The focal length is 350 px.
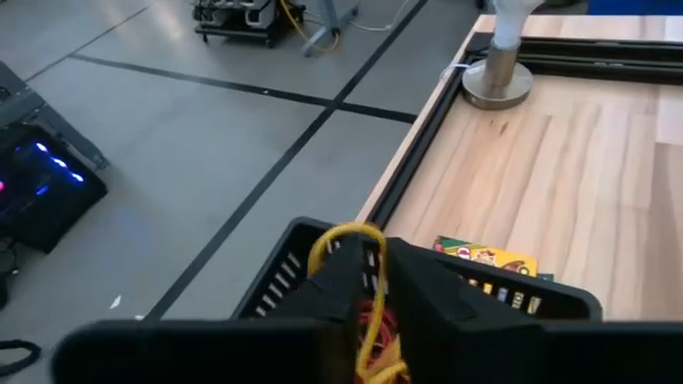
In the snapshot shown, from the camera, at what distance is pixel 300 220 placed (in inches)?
8.02

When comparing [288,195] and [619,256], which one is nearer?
[619,256]

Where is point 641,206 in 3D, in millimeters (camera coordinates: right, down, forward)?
(312, 12, 359)

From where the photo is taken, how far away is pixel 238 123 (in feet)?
7.137

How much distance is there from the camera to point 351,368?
0.233 ft

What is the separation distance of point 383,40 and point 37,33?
4321 millimetres

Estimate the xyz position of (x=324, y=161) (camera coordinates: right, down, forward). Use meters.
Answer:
(-0.098, -0.170, 1.764)

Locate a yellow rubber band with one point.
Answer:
(382, 271)

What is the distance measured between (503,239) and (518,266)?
54mm

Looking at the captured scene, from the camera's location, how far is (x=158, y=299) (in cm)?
146.6

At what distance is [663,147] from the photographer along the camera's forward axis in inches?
15.64

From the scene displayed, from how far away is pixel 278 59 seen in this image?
101.67 inches

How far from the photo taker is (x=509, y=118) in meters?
0.483

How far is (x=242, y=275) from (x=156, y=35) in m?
3.202

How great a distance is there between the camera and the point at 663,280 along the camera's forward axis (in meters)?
0.311

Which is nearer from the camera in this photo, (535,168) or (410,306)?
(410,306)

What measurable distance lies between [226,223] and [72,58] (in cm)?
340.5

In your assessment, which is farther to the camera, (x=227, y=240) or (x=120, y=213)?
(x=120, y=213)
